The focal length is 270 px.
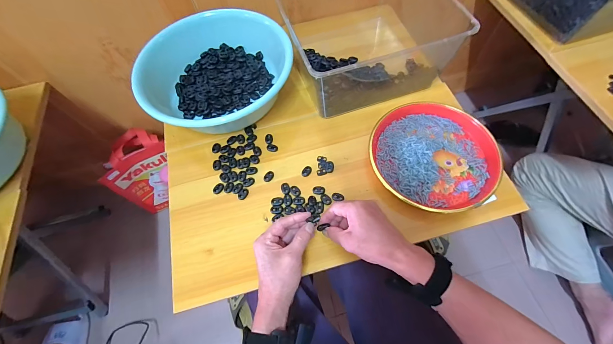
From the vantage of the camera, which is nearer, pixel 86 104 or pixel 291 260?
pixel 291 260

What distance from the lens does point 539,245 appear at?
2.571 ft

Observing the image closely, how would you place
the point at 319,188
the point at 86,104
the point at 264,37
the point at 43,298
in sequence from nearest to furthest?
the point at 319,188
the point at 264,37
the point at 86,104
the point at 43,298

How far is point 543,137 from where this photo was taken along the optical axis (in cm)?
81.9

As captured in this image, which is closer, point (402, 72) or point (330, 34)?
point (402, 72)

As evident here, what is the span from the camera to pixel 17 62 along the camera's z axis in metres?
0.557

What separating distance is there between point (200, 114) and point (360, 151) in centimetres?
32.8

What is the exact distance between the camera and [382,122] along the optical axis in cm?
52.7

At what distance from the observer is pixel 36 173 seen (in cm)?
78.8

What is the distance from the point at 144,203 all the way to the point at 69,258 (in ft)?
1.360

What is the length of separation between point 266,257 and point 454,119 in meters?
0.427

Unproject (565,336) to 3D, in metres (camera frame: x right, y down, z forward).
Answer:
(0.697, 0.446, 0.732)

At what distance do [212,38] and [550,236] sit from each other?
0.996 metres

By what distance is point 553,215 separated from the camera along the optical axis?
729 millimetres

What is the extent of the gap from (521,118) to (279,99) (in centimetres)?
88.3

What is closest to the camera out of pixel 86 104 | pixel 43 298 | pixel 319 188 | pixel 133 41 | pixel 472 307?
pixel 472 307

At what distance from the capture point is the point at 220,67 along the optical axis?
57.7 cm

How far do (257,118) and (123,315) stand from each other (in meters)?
0.780

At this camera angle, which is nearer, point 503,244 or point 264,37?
point 264,37

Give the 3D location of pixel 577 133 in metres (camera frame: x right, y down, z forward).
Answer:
(0.967, -0.138, 0.967)

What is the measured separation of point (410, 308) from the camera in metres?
0.407

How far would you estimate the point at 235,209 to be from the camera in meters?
0.476

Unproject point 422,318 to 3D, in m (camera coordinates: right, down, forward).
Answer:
(0.169, 0.215, 0.398)
